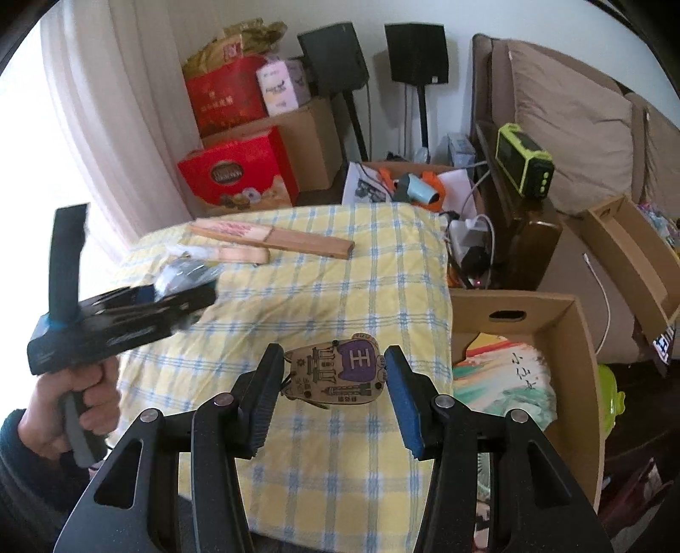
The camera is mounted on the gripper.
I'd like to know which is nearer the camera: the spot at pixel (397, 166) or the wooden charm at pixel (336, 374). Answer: the wooden charm at pixel (336, 374)
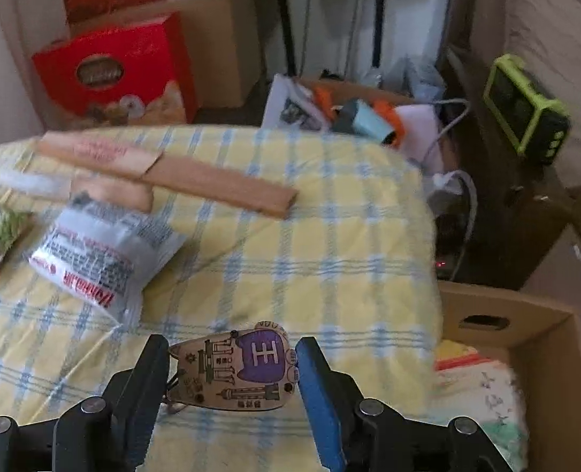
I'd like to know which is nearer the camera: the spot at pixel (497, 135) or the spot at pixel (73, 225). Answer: the spot at pixel (73, 225)
